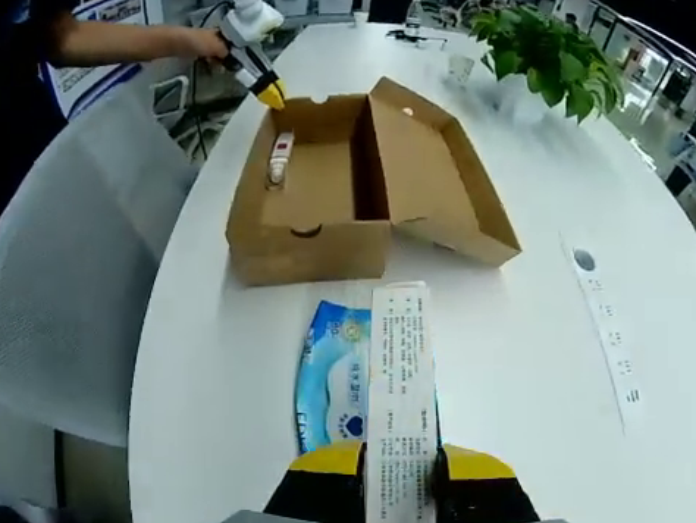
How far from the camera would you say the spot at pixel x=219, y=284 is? It's roughly 34.4cm from the lens.
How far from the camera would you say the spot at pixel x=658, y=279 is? It's roughly 34.3cm from the lens.
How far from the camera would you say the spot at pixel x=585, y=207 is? It's roughly 43.5cm from the lens.
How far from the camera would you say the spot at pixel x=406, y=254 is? It's roughly 36.3cm from the lens.
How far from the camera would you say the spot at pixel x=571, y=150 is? It's roughly 56.2cm from the lens.
